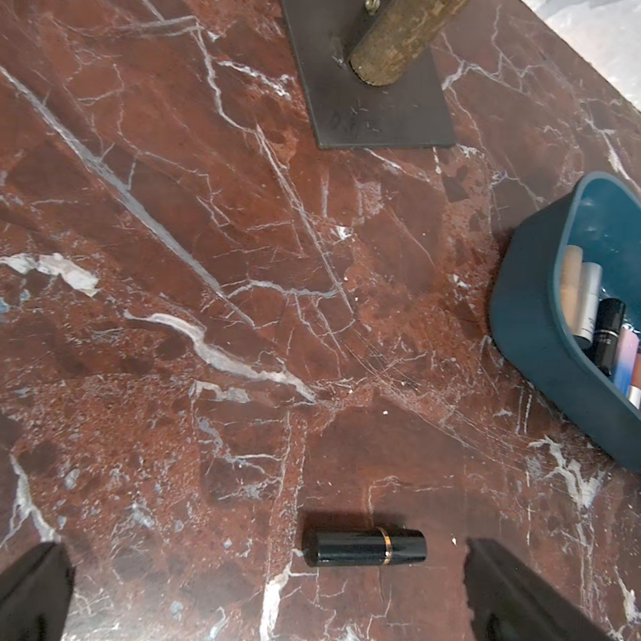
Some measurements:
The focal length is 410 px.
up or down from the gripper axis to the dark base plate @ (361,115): Up.
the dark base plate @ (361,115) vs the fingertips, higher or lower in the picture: Higher.
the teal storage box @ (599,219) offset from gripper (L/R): Right: 0.29 m.
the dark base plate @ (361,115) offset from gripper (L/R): Right: 0.08 m.
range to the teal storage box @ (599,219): 0.35 m.
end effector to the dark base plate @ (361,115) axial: 0.29 m.
